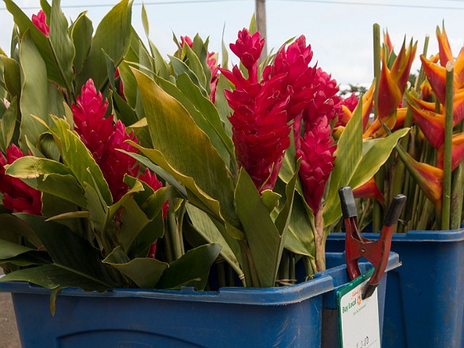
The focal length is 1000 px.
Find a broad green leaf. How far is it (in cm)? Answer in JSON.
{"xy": [180, 155], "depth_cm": 130.9}
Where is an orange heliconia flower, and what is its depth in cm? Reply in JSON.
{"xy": [394, 81], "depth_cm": 191.7}
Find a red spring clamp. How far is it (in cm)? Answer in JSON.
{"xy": [367, 245], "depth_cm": 144.4}
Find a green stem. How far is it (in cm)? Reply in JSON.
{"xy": [377, 75], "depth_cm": 192.8}
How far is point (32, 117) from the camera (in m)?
1.495
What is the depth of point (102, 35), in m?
1.612
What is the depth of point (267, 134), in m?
1.243
